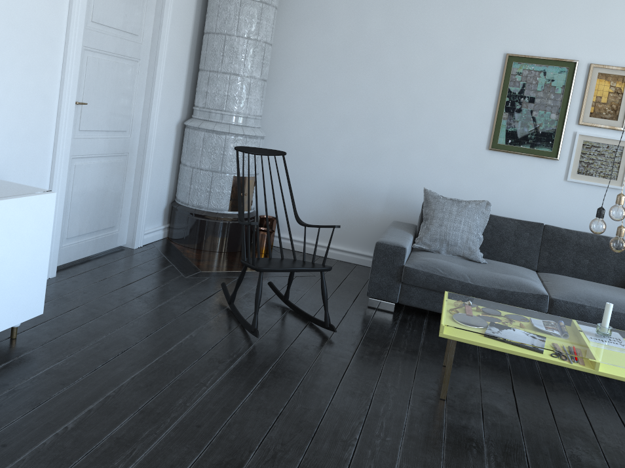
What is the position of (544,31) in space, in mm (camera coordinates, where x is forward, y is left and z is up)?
(4589, -1905, 1659)

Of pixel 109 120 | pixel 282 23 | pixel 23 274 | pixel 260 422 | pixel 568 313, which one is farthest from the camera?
pixel 282 23

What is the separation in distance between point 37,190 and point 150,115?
5187 millimetres

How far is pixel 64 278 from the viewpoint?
3759 millimetres

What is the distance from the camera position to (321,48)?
16.6ft

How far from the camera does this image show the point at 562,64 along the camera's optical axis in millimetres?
4590

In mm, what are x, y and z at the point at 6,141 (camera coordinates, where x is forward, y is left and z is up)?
(3111, 1676, 507)

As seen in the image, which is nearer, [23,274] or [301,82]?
[23,274]

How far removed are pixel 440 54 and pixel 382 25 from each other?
563 mm

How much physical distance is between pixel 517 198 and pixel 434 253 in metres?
1.04

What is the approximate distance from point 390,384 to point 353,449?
666 millimetres

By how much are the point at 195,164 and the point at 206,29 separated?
1153 millimetres

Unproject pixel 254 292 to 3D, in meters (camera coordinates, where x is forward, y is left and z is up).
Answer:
(4.08, 0.40, -0.41)

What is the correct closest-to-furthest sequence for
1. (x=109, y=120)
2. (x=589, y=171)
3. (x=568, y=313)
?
(x=568, y=313), (x=109, y=120), (x=589, y=171)

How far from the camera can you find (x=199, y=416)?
246cm

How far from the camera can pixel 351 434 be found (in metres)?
2.51

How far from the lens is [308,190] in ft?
17.5

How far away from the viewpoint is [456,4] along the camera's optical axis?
4719 millimetres

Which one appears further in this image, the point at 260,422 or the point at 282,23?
the point at 282,23

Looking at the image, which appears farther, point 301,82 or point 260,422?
point 301,82

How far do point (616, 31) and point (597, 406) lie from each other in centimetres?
297

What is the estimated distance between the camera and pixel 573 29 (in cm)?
453

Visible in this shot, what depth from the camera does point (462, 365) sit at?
135 inches
